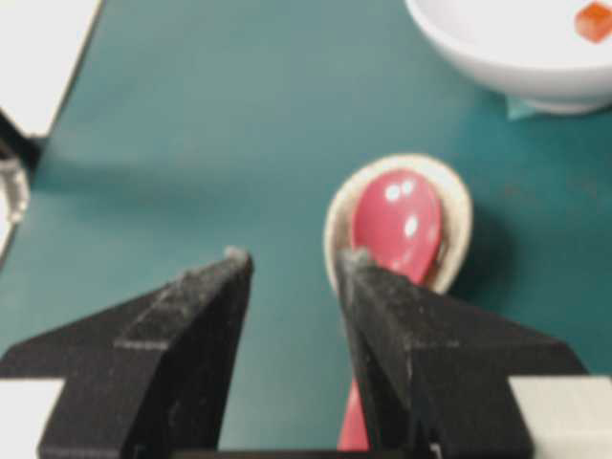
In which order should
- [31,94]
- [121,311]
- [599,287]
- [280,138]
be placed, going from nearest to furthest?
[121,311], [599,287], [280,138], [31,94]

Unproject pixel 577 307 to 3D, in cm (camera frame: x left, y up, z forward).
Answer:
(-11.3, -2.8, 25.5)

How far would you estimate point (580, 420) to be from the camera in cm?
7.4

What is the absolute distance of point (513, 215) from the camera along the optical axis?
291 mm

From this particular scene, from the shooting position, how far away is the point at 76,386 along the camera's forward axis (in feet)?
0.258

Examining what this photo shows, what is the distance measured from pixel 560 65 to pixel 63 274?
0.916 ft

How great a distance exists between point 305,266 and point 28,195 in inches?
8.52

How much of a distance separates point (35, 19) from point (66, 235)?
0.922 ft

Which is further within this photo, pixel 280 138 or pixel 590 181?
pixel 280 138

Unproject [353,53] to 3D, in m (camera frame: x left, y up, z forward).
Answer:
(-0.032, 0.116, 0.389)

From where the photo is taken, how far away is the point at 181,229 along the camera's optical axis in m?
0.351

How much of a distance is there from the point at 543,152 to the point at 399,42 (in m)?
0.124

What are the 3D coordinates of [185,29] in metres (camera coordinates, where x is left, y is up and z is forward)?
(0.087, 0.156, 0.464)

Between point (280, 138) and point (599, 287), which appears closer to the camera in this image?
point (599, 287)

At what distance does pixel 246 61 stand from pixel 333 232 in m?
0.185

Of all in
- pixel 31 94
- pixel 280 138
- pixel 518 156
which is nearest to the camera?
pixel 518 156

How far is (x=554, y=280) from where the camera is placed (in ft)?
0.871

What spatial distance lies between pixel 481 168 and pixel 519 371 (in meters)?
0.245

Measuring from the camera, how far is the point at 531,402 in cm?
7.7

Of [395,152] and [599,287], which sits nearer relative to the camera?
[599,287]

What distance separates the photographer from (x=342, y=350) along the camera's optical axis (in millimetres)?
275

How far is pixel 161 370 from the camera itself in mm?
85

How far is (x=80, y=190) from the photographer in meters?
0.400
